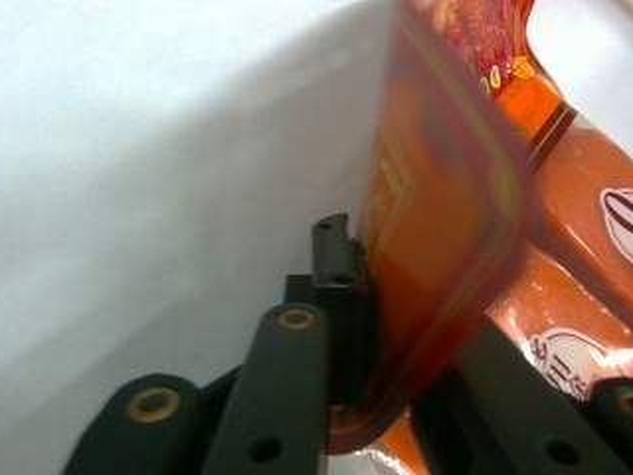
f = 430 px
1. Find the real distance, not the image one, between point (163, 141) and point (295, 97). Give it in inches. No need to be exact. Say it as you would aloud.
two inches
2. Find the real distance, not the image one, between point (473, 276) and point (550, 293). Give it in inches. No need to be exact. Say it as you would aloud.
two inches
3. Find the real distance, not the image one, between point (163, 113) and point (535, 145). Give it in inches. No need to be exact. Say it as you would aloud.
four inches
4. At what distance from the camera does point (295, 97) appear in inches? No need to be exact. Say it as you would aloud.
five inches
